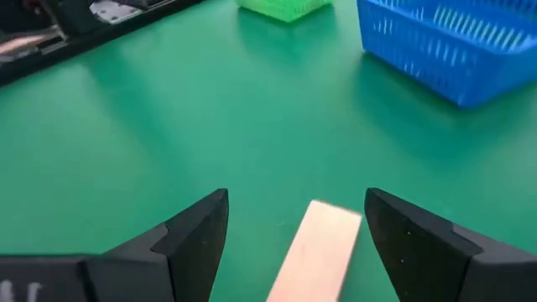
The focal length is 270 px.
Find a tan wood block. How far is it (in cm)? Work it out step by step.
Position in the image: (315, 250)
Edge pixels: (288, 249), (348, 268)
Size in the image = √((348 − 288)² + (268 − 249)²) = 63 px
Physical size ≈ 3.0 cm
Depth = focal length × physical size / size in the image = 270 × 3.0 / 63 = 12.9 cm
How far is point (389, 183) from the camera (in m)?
0.173
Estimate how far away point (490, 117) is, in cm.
19.6
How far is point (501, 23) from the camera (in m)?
0.236
